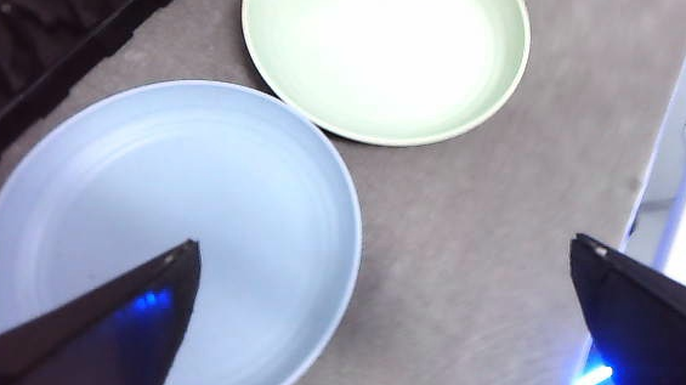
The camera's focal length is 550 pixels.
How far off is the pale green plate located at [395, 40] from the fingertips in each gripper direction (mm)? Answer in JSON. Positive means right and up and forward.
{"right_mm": 6, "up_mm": 1, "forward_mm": 293}
